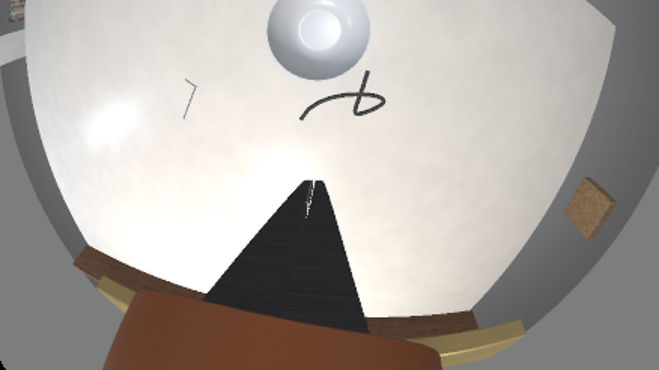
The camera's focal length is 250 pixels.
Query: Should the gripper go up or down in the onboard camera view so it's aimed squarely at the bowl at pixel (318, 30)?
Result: Up
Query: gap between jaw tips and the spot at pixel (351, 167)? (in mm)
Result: ~345 mm
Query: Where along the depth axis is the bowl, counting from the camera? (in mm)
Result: ~349 mm
